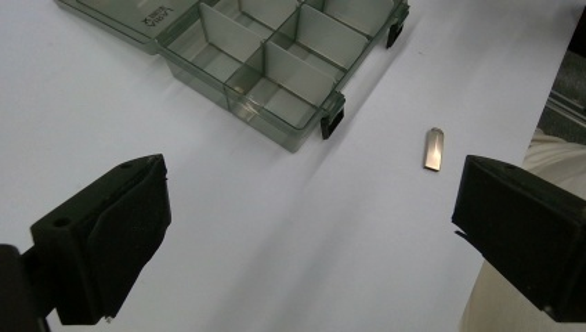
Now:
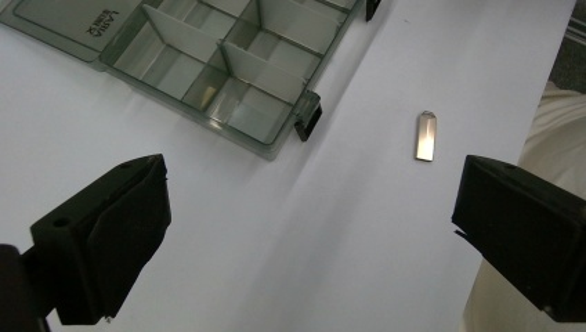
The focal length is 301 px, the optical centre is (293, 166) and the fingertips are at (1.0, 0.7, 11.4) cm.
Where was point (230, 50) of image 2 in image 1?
[271, 49]
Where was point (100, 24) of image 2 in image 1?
[155, 16]
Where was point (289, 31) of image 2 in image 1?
[320, 45]
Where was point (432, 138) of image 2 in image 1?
[440, 151]
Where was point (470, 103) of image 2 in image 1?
[474, 125]
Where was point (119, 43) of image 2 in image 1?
[173, 32]
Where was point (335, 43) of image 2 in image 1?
[359, 61]
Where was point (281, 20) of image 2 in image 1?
[315, 34]
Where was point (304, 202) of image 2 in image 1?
[320, 194]
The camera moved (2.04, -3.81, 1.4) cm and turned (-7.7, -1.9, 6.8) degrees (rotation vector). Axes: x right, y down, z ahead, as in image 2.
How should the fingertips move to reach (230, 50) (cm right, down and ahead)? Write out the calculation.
In image 1: (271, 49)
Lens distortion: small
Without the rotation = (271, 49) rotated by (7.7, 1.9, -6.8) degrees = (263, 3)
Shift in y = 3 - 50 = -47 px
Pixels from centre = 3 - 166 = -163 px
Depth = (focal length * move down - pixels from centre * move ahead) / shift = (301 * (-3.81) - (-163) * 1.4) / (-47) = (-1146.81 - (-228.2)) / (-47) = -918.61 / (-47) = 19.5 cm
Right of the camera = (x - centre x) * depth / focal length = (230 - 293) * 19.5 / 301 = -4.1 cm
Down from the camera = (y - centre y) * depth / focal length = (50 - 166) * 19.5 / 301 = -7.5 cm
Offset = (right, down, depth) - fingertips = (-4.1, -7.5, 19.5) - (1.0, 0.7, 11.4) = (-5.1, -8.2, 8.1) cm
Is that point where the fingertips would close? no
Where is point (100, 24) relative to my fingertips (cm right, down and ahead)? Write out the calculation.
In image 1: (155, 16)
Lens distortion: small
Without the rotation = (155, 16) rotated by (7.7, 1.9, -6.8) degrees = (137, -17)
Shift in y = -17 - 24 = -41 px
Pixels from centre = -17 - 166 = -183 px
Depth = (focal length * move down - pixels from centre * move ahead) / shift = (301 * (-3.81) - (-183) * 1.4) / (-41) = (-1146.81 - (-256.2)) / (-41) = -890.61 / (-41) = 21.7 cm
Right of the camera: about -14.0 cm
Down from the camera: about -10.4 cm
Offset = (right, down, depth) - fingertips = (-14.0, -10.4, 21.7) - (1.0, 0.7, 11.4) = (-15.0, -11.1, 10.3) cm
Is that point where the fingertips would close? no
